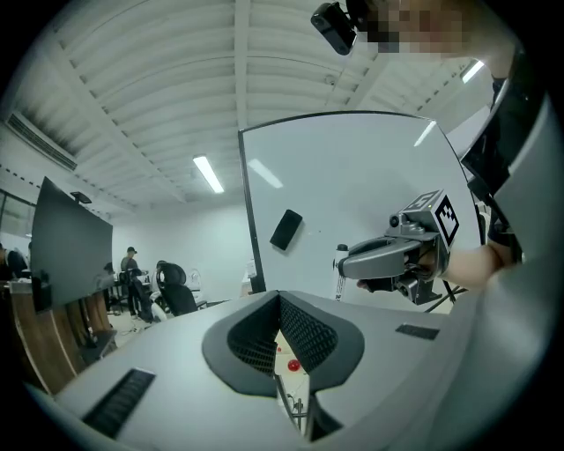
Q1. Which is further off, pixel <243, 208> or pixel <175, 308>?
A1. pixel <243, 208>

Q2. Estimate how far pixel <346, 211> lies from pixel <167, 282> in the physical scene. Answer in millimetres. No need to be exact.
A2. 1127

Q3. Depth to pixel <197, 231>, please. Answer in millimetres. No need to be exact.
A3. 3060

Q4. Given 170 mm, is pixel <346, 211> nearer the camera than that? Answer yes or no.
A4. No.

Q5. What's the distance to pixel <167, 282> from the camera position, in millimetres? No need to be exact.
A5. 716

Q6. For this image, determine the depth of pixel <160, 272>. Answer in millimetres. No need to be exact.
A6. 741

